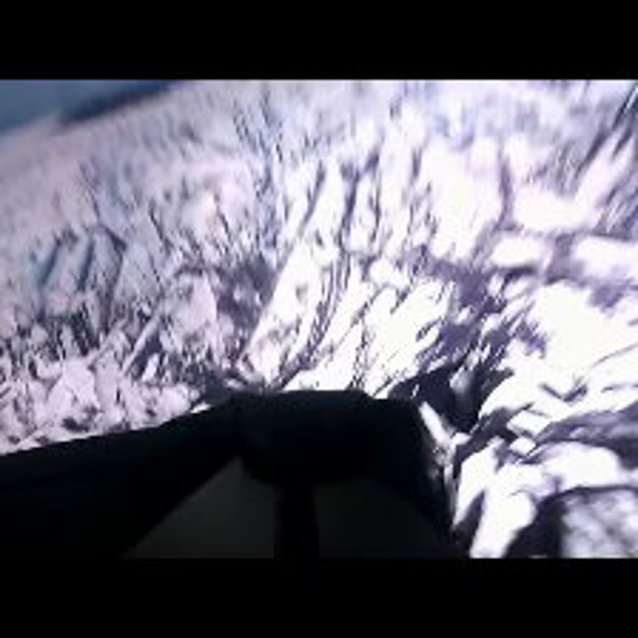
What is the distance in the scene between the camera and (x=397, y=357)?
44.5cm

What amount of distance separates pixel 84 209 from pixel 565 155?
39.6 centimetres

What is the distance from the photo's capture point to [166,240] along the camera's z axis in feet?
1.790

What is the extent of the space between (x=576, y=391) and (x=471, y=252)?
112 mm

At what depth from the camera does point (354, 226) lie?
470mm

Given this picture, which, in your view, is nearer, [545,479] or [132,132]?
[545,479]

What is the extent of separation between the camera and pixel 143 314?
1.794 feet

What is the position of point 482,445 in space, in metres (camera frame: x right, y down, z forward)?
(0.127, 0.057, 0.407)

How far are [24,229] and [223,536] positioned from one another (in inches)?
22.87

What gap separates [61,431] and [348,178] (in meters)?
0.327

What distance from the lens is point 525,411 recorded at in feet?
1.305

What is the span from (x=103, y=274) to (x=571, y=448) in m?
0.393

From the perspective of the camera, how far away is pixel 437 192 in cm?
45.1

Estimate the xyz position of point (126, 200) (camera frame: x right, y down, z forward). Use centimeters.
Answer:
(-12.9, -13.1, 56.0)

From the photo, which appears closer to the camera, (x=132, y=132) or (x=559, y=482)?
(x=559, y=482)

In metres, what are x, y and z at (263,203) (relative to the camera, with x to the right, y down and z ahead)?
(-0.011, -0.116, 0.503)

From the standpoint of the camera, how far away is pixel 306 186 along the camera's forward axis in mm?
487

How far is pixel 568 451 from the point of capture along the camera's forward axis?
0.382 m

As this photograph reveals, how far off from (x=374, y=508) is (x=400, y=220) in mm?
367

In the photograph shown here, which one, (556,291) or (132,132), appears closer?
(556,291)

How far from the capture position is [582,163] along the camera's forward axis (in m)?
0.409
